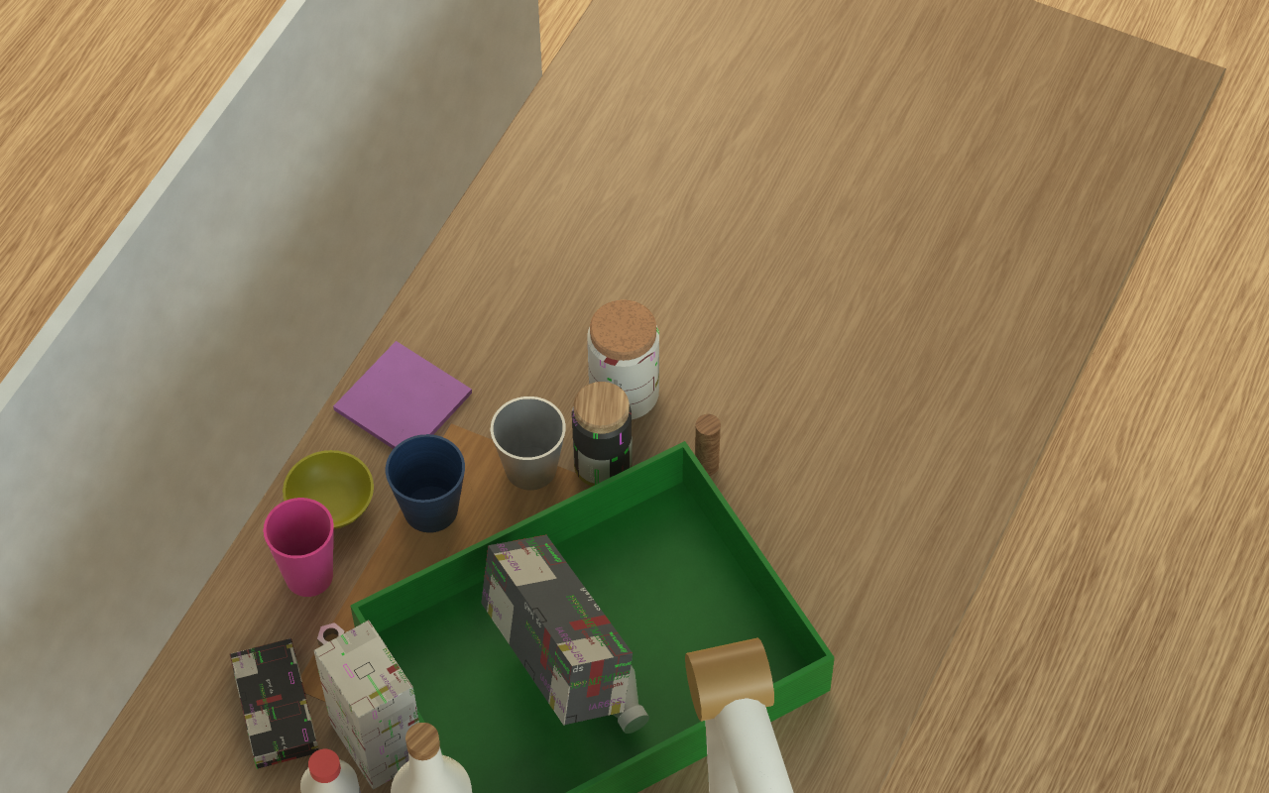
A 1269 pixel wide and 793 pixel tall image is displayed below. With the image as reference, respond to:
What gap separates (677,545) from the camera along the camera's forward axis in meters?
2.815

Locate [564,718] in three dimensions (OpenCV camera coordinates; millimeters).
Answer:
(-68, 314, 2552)

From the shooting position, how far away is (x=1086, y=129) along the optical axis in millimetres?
3129

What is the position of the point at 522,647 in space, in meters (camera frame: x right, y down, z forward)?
(-0.112, 0.252, 2.620)

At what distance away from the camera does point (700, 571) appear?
9.180 ft

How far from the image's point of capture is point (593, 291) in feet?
9.853

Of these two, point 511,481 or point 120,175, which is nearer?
point 511,481

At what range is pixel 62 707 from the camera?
10.267 feet

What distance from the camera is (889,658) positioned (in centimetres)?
274.4

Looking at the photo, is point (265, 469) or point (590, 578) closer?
point (590, 578)

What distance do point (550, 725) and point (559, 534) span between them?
218 millimetres

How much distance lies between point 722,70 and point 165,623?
0.992 metres

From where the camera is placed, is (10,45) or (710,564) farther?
(10,45)

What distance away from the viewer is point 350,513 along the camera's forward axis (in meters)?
2.837

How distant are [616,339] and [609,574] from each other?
252 millimetres

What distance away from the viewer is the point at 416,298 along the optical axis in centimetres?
299.9

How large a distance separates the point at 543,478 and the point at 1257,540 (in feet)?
4.111
